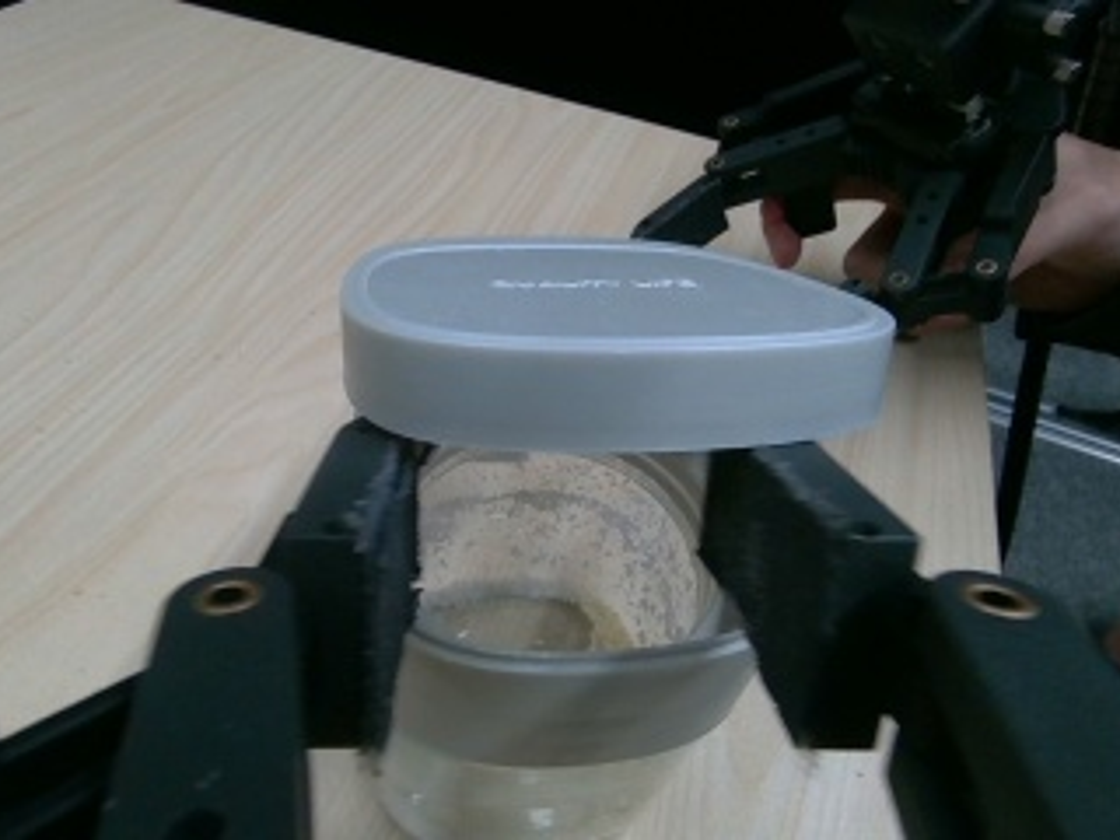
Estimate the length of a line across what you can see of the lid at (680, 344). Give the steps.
Real size ≈ 6.5 cm
Opposite edges: (344, 344), (890, 344)
Size in pixels = 890 − 344 = 546 px
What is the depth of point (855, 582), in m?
0.070
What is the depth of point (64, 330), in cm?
28.6
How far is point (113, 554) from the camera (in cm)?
22.3
